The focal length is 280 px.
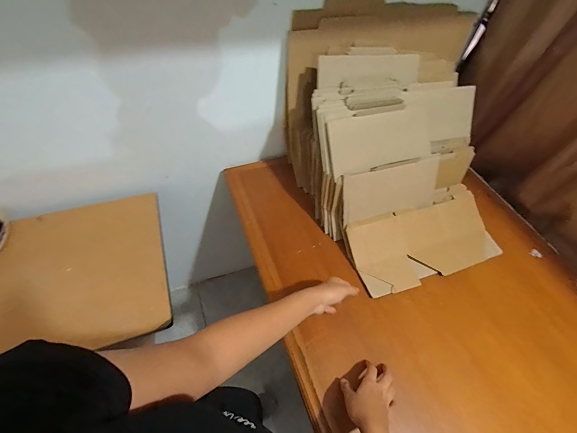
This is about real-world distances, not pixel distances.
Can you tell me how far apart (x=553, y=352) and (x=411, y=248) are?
353mm

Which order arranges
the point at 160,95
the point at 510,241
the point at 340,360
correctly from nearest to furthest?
the point at 340,360
the point at 160,95
the point at 510,241

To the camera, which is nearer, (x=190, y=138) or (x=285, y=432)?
(x=190, y=138)

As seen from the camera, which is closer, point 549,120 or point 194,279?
point 549,120

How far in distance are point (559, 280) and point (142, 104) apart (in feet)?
3.720

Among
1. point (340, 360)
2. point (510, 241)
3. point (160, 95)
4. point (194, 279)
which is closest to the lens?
point (340, 360)

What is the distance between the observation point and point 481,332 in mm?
631

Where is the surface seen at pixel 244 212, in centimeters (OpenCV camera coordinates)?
(-12.2, -1.3, 79.2)

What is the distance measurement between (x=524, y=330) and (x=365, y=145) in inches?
21.49

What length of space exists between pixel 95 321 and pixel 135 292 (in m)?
0.086

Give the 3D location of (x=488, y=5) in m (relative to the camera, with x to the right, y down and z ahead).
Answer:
(0.577, -0.610, 0.820)

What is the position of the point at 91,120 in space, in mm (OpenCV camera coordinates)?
(-455, -222, 655)

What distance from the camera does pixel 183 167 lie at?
871mm

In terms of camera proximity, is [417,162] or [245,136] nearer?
[417,162]

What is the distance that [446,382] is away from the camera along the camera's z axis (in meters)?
0.573

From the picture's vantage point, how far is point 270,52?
713 millimetres

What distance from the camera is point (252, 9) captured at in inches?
24.79

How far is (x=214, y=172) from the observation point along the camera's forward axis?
2.997 ft

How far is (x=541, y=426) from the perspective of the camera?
54.7 centimetres

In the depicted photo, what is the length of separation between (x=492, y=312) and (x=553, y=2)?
2.366 ft

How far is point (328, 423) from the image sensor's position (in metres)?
0.513

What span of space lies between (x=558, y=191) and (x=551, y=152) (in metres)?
0.109

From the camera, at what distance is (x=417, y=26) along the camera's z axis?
75.6 centimetres
